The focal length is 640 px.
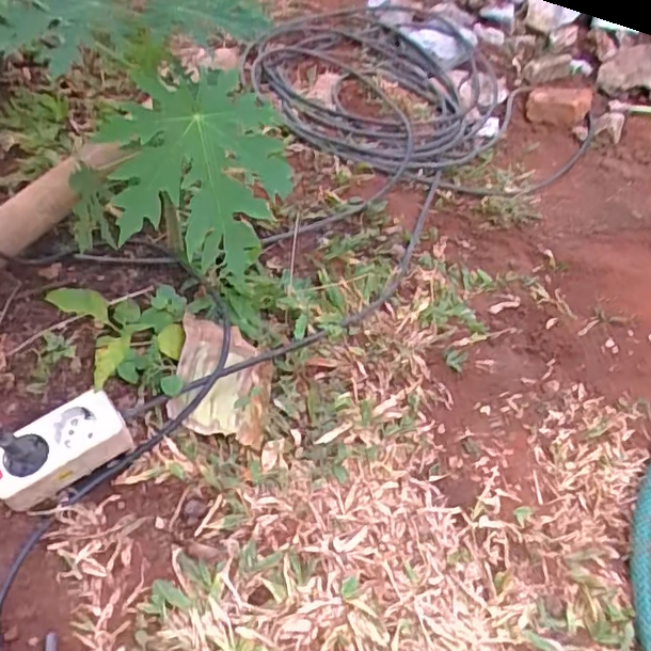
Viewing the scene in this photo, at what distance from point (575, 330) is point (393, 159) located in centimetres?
37.2

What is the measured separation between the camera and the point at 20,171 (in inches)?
31.74

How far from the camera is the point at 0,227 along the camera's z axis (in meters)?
0.713

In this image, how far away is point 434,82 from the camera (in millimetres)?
1172

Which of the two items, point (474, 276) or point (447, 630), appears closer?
point (447, 630)

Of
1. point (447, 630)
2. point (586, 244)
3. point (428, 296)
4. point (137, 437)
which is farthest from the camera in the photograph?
point (586, 244)

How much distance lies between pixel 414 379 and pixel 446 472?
0.111 m

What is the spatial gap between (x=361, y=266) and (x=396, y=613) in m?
0.411

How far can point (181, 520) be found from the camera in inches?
22.00

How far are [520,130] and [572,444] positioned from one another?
61.0 cm

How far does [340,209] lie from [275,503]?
1.439 ft

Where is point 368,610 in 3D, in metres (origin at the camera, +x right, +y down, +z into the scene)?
(0.036, 0.239, 0.539)

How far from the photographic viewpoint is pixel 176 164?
45.9 cm

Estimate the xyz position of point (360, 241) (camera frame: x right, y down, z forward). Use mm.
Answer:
(45, -109, 830)

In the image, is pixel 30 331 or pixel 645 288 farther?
pixel 645 288

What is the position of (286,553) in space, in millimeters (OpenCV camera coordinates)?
(-34, 197, 556)

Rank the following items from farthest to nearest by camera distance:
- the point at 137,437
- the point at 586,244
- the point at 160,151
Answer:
the point at 586,244 > the point at 137,437 > the point at 160,151

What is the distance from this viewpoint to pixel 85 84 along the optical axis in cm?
102.2

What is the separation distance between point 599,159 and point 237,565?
86.8 cm

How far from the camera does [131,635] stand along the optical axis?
49.7cm

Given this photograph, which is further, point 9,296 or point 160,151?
point 9,296

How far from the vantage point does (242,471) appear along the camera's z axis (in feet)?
1.928

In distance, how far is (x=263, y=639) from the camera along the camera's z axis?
50.3cm
